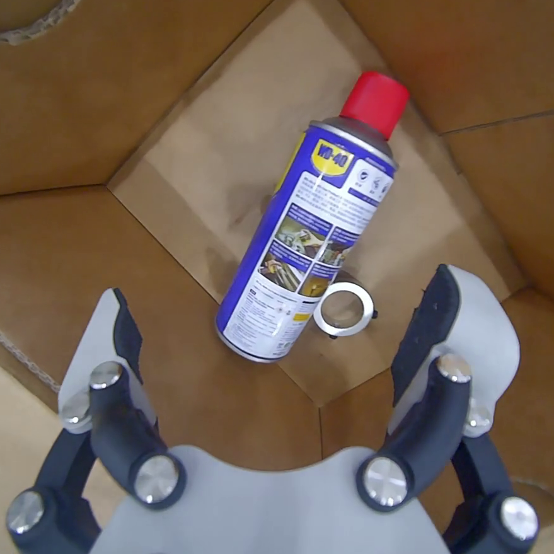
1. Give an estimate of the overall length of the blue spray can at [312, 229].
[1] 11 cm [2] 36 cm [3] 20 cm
[3]
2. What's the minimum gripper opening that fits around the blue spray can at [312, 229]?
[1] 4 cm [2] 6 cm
[2]
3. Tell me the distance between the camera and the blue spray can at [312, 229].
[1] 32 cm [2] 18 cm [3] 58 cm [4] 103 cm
[2]
